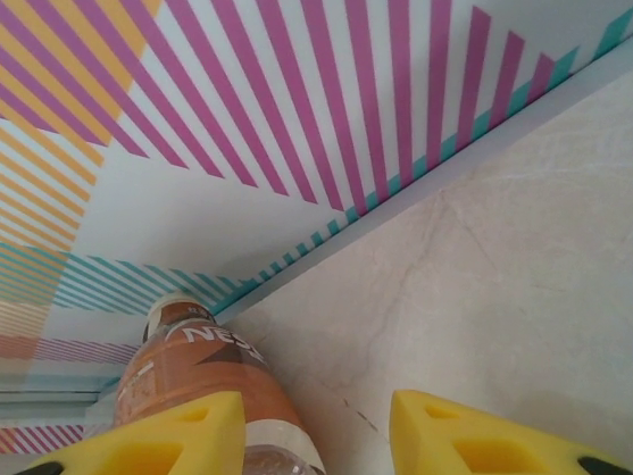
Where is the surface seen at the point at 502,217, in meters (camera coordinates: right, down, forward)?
(0.043, -0.005, 0.104)

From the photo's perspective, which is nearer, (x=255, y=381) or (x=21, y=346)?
(x=255, y=381)

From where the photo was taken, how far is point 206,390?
126 millimetres

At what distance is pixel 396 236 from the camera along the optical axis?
13.4cm

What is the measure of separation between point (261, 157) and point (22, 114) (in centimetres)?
6.5

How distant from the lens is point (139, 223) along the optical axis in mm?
172

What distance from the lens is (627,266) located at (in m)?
0.081

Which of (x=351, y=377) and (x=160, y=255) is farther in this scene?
(x=160, y=255)

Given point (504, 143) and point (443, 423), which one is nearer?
point (443, 423)

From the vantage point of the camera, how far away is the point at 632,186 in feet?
0.271

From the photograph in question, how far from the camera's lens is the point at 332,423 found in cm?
14.3

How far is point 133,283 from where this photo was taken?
231 millimetres

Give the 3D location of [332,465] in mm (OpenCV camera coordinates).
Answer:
(5, 72, 139)

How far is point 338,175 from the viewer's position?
0.490 ft

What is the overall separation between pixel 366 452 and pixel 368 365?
0.025m

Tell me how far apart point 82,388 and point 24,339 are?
0.845ft

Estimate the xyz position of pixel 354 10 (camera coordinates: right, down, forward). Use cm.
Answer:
(0.8, -4.7, 9.4)

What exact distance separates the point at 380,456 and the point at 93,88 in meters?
0.123

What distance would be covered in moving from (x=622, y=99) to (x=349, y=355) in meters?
0.098

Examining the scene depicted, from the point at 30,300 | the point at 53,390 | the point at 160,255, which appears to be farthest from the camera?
the point at 53,390

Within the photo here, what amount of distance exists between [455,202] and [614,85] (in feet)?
0.138

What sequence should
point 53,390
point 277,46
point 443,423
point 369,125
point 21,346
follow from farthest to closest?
point 53,390 > point 21,346 > point 369,125 > point 277,46 > point 443,423

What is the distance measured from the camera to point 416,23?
0.319ft
